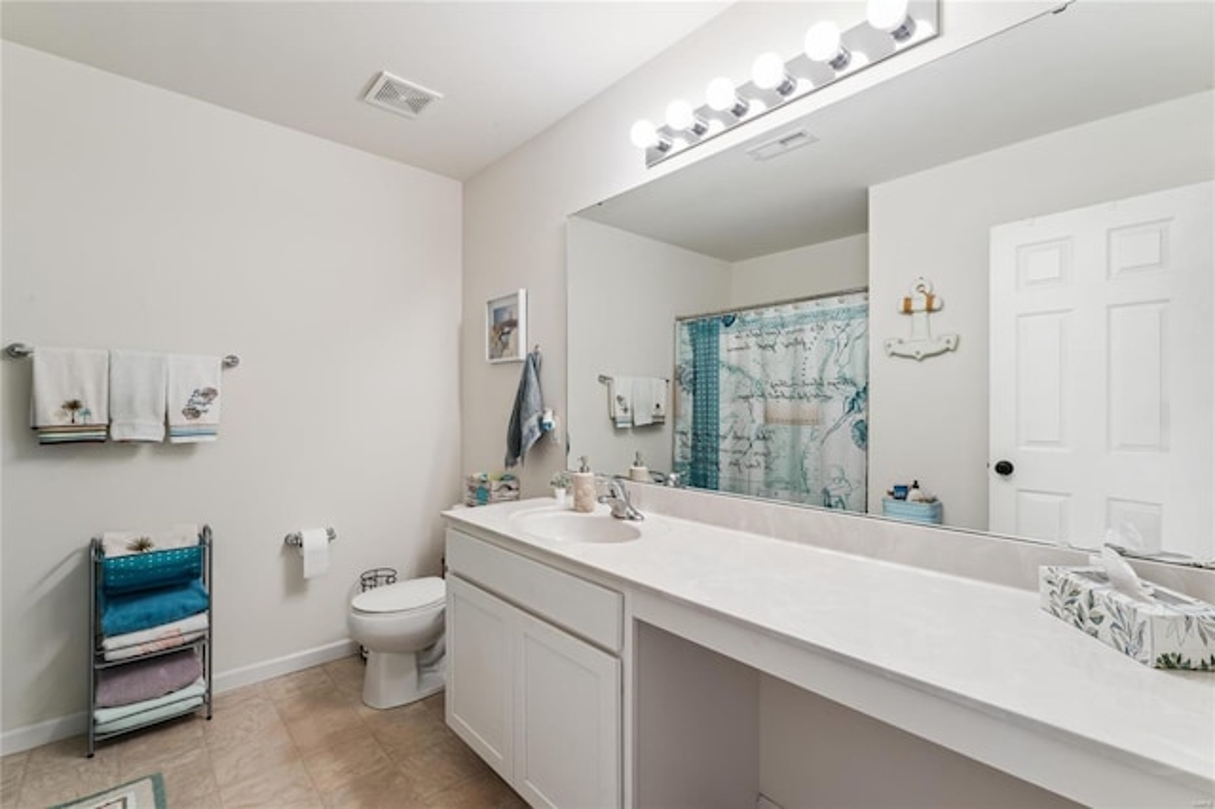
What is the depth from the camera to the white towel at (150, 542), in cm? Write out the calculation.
Edge pixels: (101, 545), (199, 534)
Physical size across the line of sight ≈ 37.5 cm
Size in pixels = sqrt((199 - 101)^2 + (545 - 534)^2) = 99 px
Focal length ≈ 530 px
Depth = focal length * physical size / size in pixels = 530 * 37.5 / 99 = 200.8 cm
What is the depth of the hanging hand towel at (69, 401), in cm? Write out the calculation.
Edge pixels: (69, 348), (69, 441)
Physical size across the line of sight ≈ 32.6 cm
Size in pixels = 441 - 348 = 93 px
Depth = focal length * physical size / size in pixels = 530 * 32.6 / 93 = 185.8 cm
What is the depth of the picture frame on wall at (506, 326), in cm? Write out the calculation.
Edge pixels: (506, 294), (507, 362)
Physical size across the line of sight ≈ 32.7 cm
Size in pixels = sqrt((507 - 506)^2 + (362 - 294)^2) = 68 px
Depth = focal length * physical size / size in pixels = 530 * 32.7 / 68 = 254.9 cm
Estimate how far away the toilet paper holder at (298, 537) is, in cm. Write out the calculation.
Edge pixels: (283, 542), (336, 533)
Physical size across the line of sight ≈ 24.0 cm
Size in pixels = sqrt((336 - 283)^2 + (542 - 533)^2) = 54 px
Depth = focal length * physical size / size in pixels = 530 * 24.0 / 54 = 235.6 cm
